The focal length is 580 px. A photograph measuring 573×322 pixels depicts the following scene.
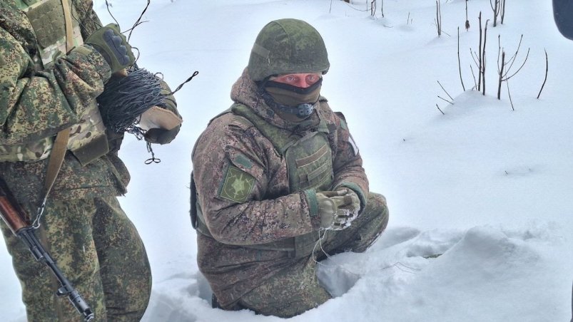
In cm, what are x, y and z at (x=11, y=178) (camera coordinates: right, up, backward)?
(-89, -6, -189)

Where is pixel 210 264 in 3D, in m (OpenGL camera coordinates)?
(-0.35, -0.48, -2.67)

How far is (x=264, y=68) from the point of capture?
2488 millimetres

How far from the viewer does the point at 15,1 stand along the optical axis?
1733mm

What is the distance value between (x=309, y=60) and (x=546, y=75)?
248 centimetres

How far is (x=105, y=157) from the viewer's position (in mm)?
2170

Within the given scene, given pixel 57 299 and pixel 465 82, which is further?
pixel 465 82

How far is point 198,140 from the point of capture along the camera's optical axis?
2535mm

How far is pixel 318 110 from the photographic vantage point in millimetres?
2709

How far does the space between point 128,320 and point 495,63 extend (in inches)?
164

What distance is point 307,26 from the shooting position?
8.43 ft

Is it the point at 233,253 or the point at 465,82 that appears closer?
the point at 233,253

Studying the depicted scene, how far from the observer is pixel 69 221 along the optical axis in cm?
201

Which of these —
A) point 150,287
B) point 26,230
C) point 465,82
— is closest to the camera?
point 26,230

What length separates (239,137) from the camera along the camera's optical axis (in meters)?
2.44

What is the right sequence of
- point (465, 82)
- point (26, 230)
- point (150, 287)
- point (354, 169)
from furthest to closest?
point (465, 82) > point (354, 169) > point (150, 287) > point (26, 230)

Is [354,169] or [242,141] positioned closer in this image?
[242,141]

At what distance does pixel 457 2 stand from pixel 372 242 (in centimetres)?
507

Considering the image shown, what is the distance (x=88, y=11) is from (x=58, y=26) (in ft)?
0.92

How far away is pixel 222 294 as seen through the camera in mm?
2670

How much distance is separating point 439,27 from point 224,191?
4.44 metres

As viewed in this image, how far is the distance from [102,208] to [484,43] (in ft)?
11.0

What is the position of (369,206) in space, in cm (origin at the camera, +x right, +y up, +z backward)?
(43, -24, -303)
